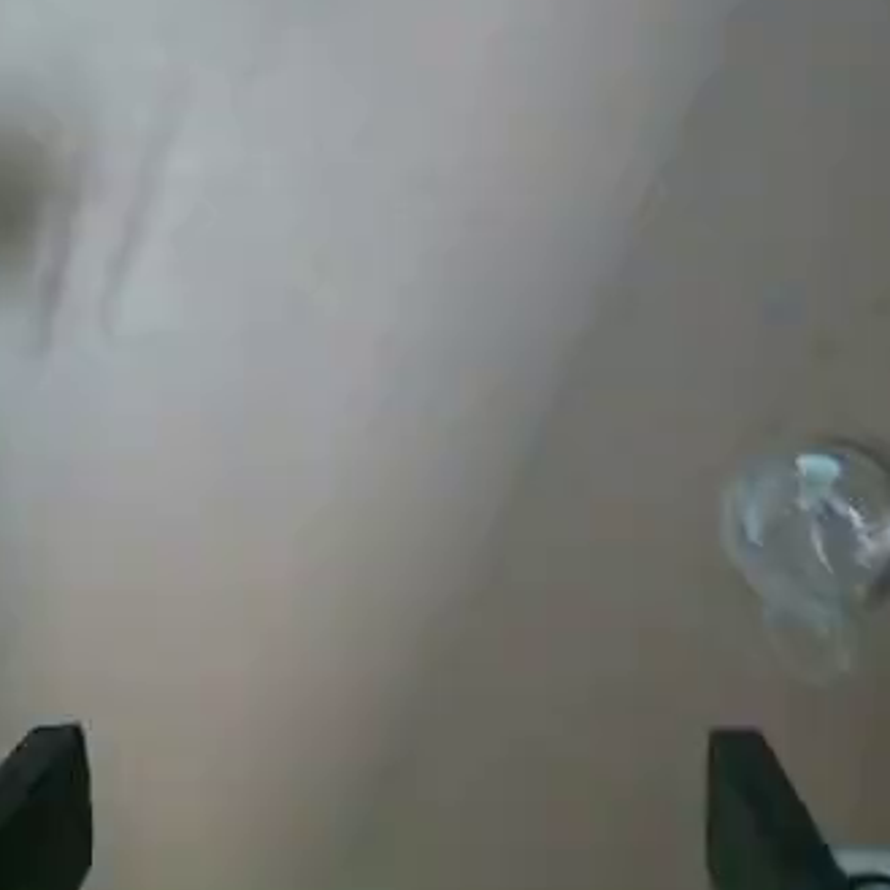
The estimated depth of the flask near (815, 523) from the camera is 521 mm.
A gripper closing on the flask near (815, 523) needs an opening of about 90 mm.
